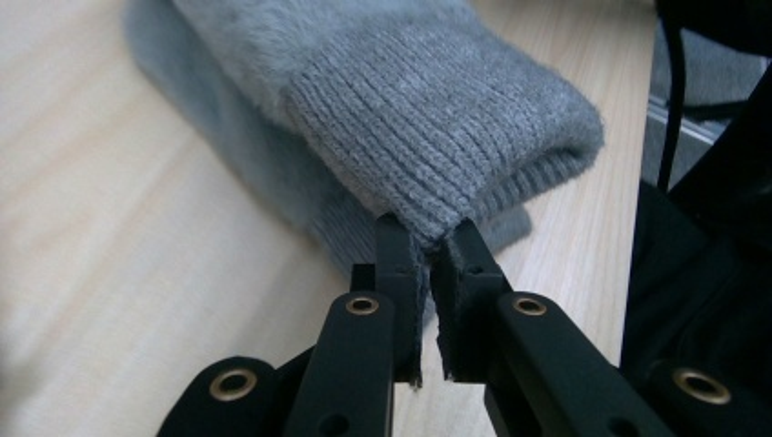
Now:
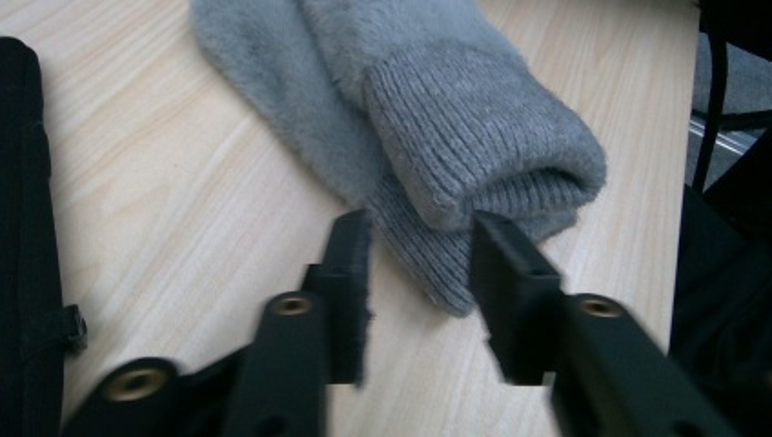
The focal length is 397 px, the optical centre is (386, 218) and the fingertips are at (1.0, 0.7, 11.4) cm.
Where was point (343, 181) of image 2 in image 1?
[285, 204]
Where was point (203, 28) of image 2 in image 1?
[136, 45]
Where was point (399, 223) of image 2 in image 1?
[344, 247]
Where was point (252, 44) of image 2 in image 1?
[188, 63]
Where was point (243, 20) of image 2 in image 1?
[178, 39]
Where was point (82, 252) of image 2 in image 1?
out of view
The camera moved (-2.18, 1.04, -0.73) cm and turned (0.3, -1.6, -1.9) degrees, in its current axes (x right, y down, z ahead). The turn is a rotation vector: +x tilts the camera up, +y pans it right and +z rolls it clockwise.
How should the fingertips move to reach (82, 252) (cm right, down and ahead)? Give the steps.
Match in image 1: out of view, so can't triangulate
Depth ≈ 16.0 cm
Right of the camera ≈ -12.4 cm
Down from the camera ≈ 1.4 cm
Offset = (right, down, depth) − fingertips = (-12.4, 1.4, 16.0) − (1.0, 0.7, 11.4) = (-13.4, 0.7, 4.6) cm
Would closing now pinch that exact spot? no
